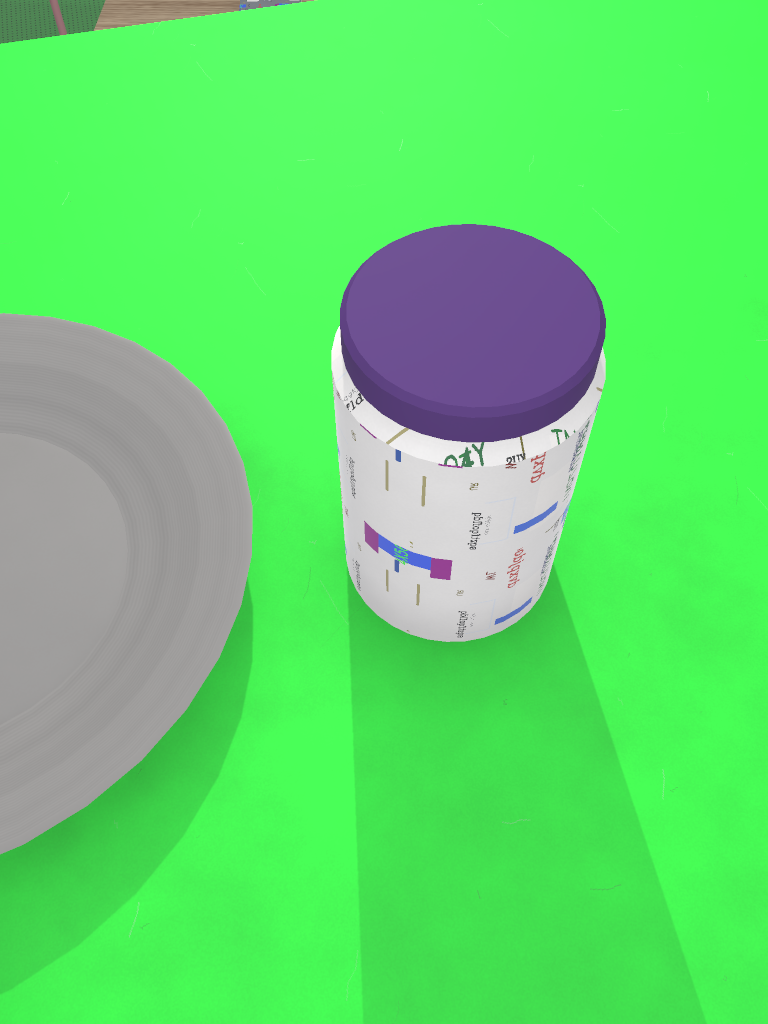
For this image, determine the depth of the jar at pixel column 462, row 423. Report lengths in centimeters. A rough figure will do. I'd say 26 centimeters.
How distant is the spot at column 547, row 847 from the spot at column 575, row 250? Report lengths in centimeters. A rough figure will do. About 30 centimeters.
Looking at this photo, what's the depth of the spot at column 547, row 847? Report lengths in centimeters. A rough figure will do. Roughly 33 centimeters from the viewpoint.
Looking at this photo, what's the depth of the spot at column 177, row 643? Report lengths in centimeters. A rough figure will do. The depth is 35 centimeters.
Can you estimate how far the spot at column 29, row 810 is from the jar at pixel column 462, row 423? Report lengths in centimeters. A rough figure will do. My estimate is 20 centimeters.
what's the real distance the spot at column 566, row 378 to the spot at column 72, row 689
Report lengths in centimeters. A rough figure will do. Just about 22 centimeters.
